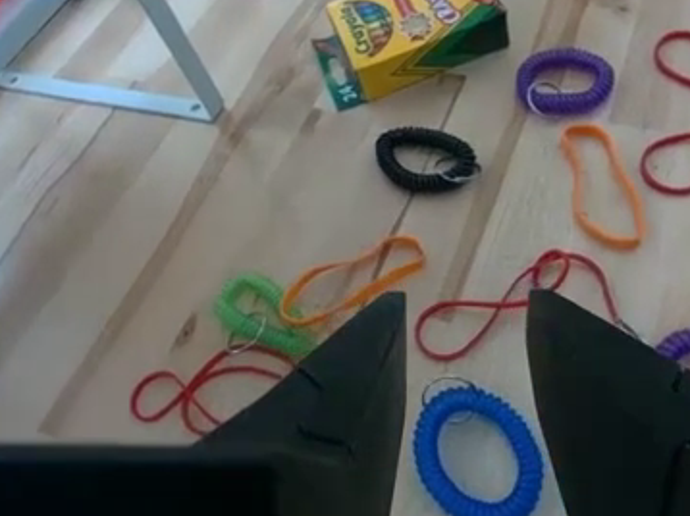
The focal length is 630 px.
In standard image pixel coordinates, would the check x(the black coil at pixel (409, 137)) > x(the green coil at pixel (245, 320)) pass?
yes
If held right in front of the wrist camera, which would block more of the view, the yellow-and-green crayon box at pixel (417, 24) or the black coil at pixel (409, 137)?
the yellow-and-green crayon box
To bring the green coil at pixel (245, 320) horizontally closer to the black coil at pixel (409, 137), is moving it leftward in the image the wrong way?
yes
